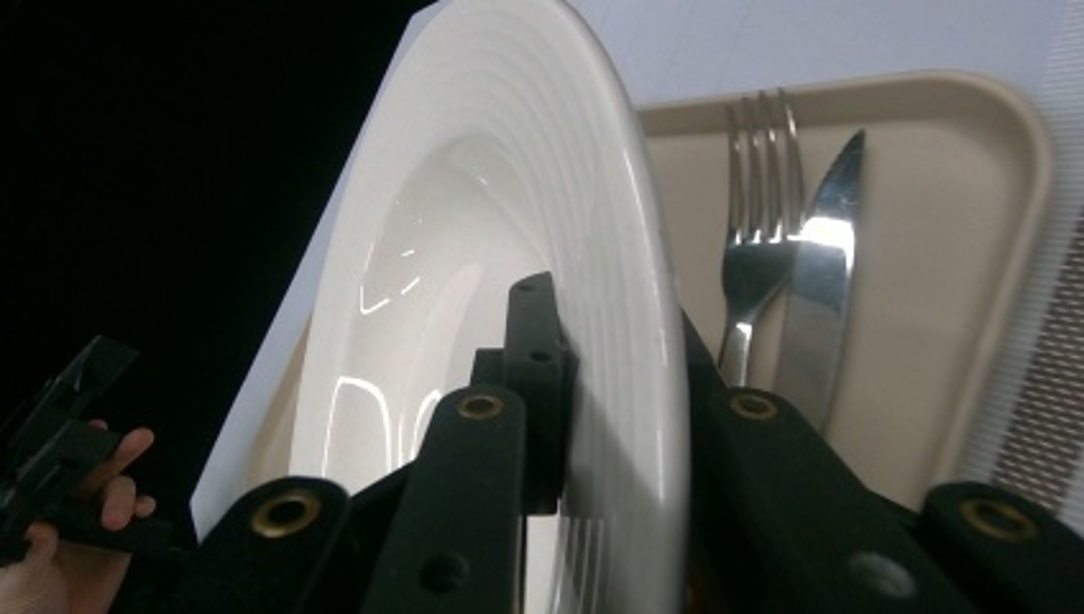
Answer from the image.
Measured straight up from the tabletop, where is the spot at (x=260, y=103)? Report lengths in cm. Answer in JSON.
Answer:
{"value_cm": 7.2}
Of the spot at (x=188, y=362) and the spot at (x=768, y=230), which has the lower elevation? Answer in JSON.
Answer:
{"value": "spot at (x=768, y=230)"}
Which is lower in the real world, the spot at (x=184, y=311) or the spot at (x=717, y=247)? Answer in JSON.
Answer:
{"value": "spot at (x=717, y=247)"}
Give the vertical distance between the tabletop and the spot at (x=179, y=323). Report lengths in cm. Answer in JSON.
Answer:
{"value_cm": 5.7}
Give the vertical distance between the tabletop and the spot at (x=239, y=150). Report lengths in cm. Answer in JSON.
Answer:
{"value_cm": 7.2}
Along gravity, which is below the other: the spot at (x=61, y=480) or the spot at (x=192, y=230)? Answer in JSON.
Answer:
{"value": "spot at (x=192, y=230)"}
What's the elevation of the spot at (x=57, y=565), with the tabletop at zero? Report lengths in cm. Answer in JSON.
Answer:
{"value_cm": 9.7}
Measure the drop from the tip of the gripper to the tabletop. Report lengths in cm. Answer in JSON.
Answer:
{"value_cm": 6.8}
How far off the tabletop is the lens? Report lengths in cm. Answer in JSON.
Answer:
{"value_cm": 14.5}
